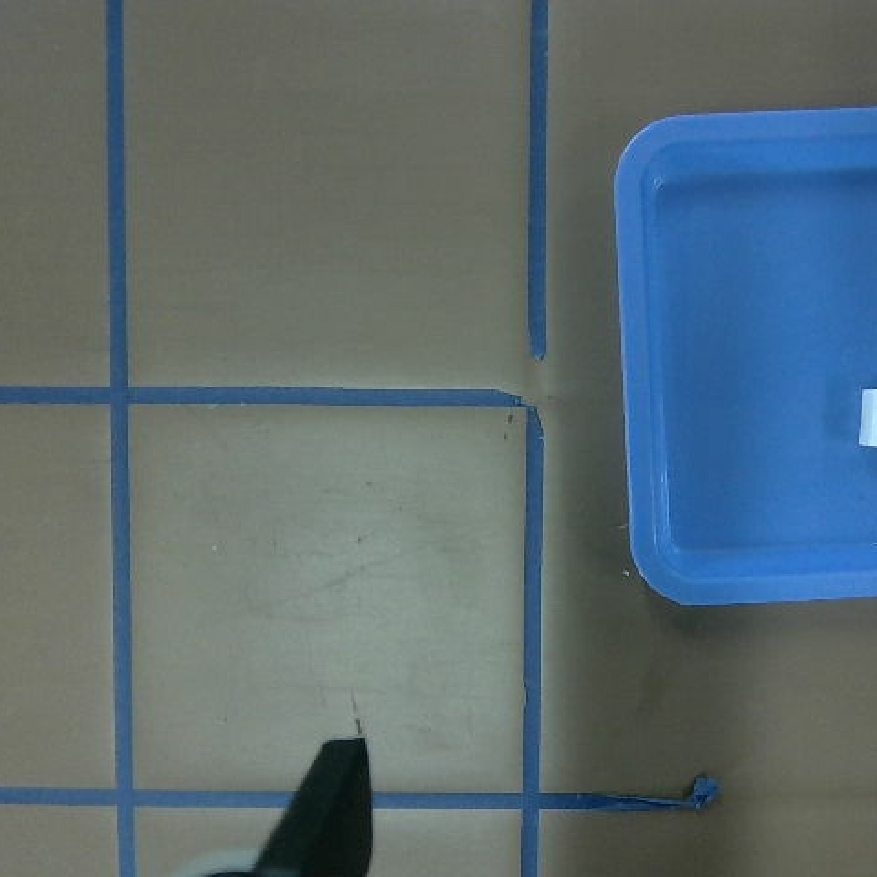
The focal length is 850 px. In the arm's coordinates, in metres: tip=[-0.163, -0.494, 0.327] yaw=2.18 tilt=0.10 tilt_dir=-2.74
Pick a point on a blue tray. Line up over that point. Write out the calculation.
Blue tray: at (815, 256)
Spot straight below the gripper: (582, 532)
Gap right in the picture: about 0.138 m
Gap up in the picture: about 0.157 m
Picture right, in the arm's axes = (cos(yaw), sin(yaw)) = (cos(2.18), sin(2.18)) = (-0.572, 0.820)
Picture up, in the arm's axes = (-sin(yaw), cos(yaw)) = (-0.820, -0.572)
Move = gap right * picture right + gap up * picture up = 0.138 * (-0.572, 0.820) + 0.157 * (-0.820, -0.572) = (-0.208, 0.023) m
Goal = tip + move = (-0.163, -0.494) + (-0.208, 0.023) = (-0.371, -0.471) m
Distance to move = sqrt((-0.208)^2 + 0.023^2) = 0.209 m
Lined up already (within 0.02 m)? 0.209 >= 0.02, so no
